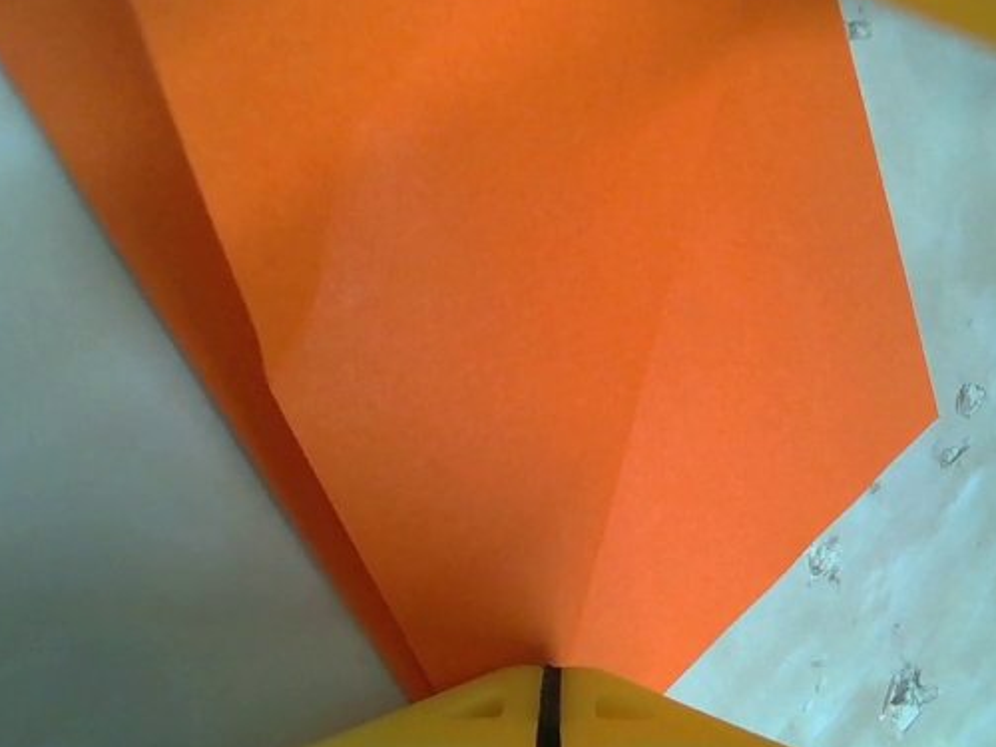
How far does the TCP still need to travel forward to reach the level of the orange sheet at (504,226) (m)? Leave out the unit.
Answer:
0.013
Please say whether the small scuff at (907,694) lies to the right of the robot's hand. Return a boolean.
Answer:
True
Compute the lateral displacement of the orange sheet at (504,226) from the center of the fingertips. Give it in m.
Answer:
0.005 to the left
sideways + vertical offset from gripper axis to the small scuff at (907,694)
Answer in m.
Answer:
0.066 to the right; 0.036 down
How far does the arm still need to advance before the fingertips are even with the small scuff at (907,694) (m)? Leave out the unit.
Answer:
0.038
